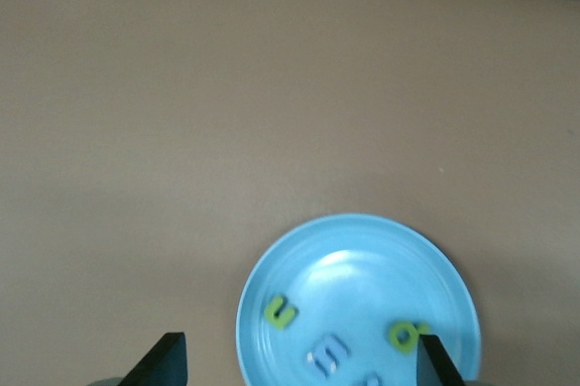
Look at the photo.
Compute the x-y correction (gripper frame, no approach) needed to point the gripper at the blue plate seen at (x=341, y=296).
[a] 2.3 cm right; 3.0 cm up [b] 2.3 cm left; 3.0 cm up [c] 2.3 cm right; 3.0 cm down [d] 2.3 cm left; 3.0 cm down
c
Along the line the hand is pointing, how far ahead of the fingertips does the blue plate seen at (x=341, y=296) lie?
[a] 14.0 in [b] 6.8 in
b
